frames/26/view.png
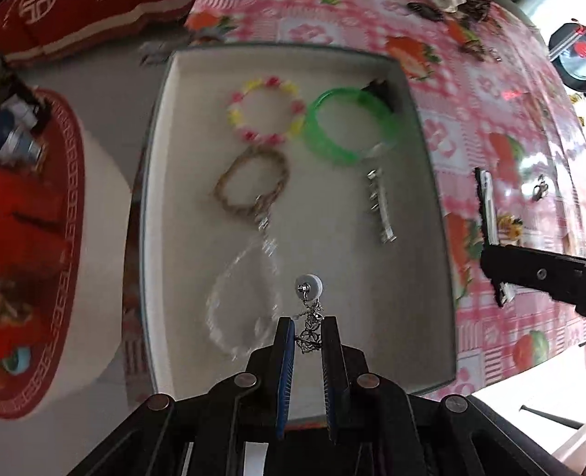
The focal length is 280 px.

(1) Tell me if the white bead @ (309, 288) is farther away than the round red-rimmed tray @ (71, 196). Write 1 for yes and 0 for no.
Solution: 0
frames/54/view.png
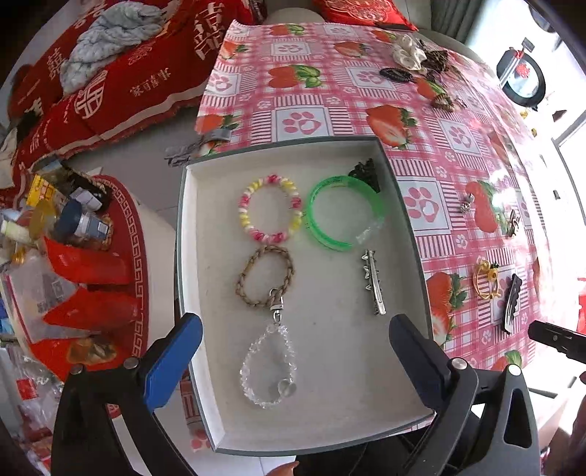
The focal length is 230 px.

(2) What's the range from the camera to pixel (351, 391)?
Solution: 17.7 cm
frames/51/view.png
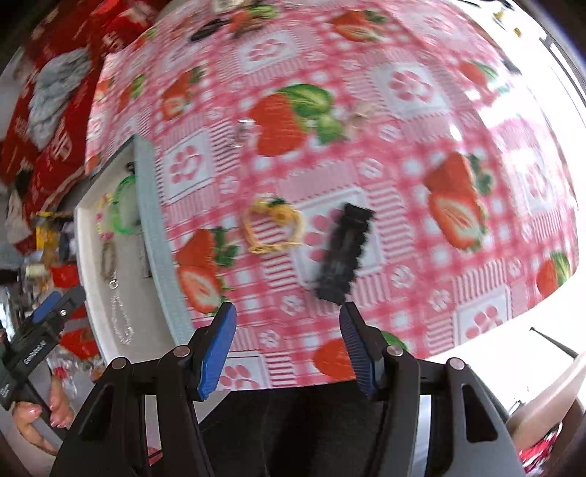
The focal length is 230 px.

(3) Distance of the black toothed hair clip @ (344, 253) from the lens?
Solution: 17.6 cm
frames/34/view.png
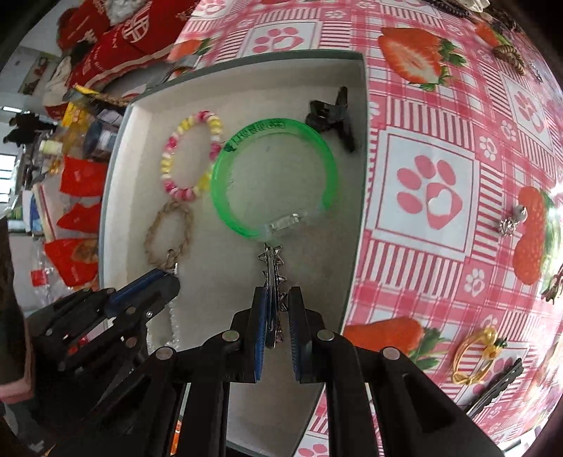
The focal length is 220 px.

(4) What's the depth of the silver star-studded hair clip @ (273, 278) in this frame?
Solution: 12.5 cm
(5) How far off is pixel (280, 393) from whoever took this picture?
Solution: 13.1 cm
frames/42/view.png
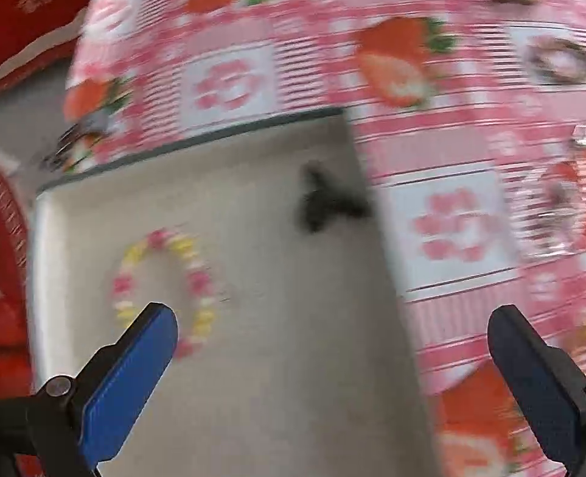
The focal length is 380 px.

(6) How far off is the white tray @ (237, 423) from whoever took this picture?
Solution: 18.4 cm
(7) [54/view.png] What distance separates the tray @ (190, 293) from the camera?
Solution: 18.9 cm
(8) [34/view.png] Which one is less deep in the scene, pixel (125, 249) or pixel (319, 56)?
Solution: Pixel (319, 56)
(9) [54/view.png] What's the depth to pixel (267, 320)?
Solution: 19.4 cm
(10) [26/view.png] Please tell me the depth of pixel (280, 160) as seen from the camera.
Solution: 21.0 cm
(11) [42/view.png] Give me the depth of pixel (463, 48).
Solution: 22.6 cm
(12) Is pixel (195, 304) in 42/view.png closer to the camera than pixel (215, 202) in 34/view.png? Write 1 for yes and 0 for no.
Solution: 0
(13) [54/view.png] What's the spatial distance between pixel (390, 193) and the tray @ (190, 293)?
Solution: 21.2 cm
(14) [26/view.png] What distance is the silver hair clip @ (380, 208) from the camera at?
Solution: 21.1 cm
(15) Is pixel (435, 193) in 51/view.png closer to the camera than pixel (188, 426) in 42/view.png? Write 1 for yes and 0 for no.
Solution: 1
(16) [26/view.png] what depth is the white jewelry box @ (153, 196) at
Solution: 18.0 cm
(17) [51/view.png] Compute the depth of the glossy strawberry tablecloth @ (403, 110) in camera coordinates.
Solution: 15.8 cm
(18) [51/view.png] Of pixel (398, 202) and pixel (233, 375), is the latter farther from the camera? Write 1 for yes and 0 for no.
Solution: 1
